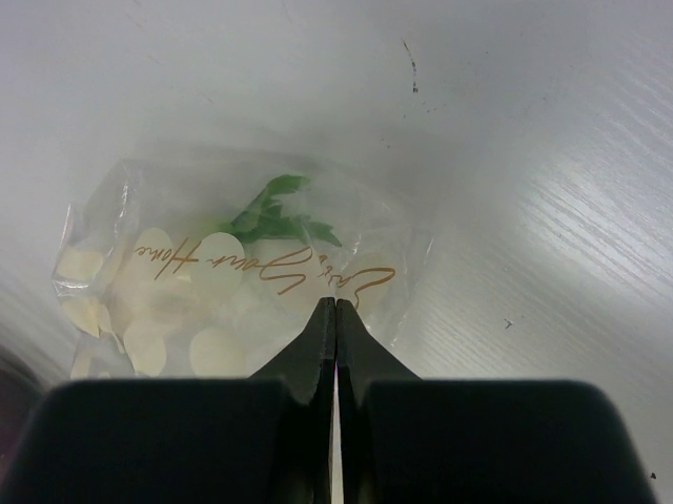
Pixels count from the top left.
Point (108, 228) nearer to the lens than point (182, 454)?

no

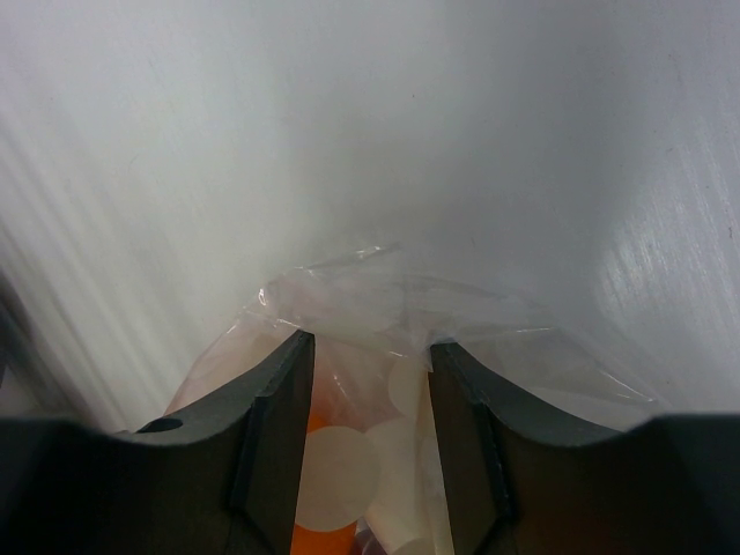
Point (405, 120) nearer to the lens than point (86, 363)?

yes

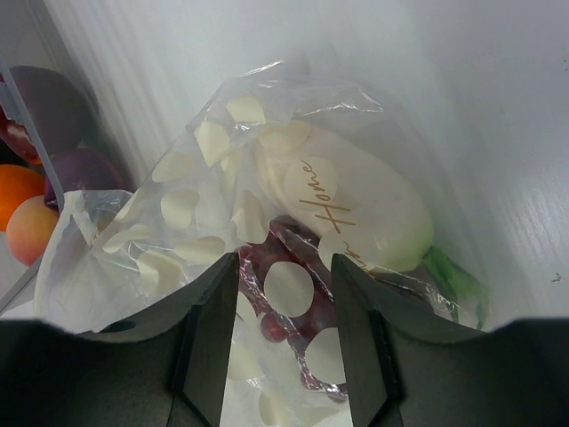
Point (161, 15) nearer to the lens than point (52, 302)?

no

